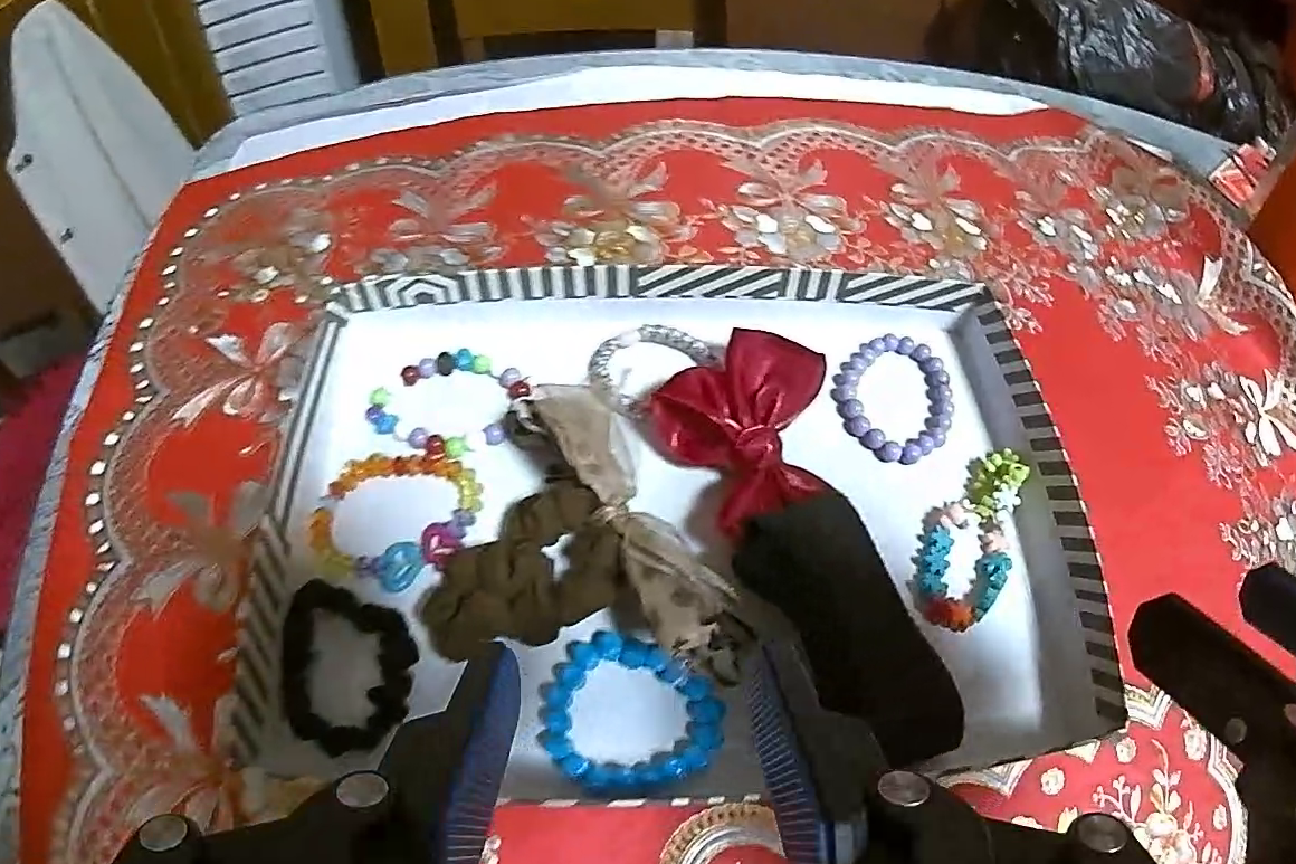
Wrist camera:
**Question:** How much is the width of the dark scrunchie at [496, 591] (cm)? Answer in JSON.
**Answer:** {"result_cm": 4.3}

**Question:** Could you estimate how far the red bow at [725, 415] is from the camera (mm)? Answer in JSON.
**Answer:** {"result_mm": 287}

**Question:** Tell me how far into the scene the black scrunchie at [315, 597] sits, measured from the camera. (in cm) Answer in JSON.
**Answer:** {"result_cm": 25.4}

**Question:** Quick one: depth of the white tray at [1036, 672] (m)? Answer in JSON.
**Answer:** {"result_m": 0.249}

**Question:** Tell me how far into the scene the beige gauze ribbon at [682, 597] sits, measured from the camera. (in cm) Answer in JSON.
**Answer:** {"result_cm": 22.8}

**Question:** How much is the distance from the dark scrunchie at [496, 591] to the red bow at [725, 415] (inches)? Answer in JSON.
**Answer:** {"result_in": 4.7}

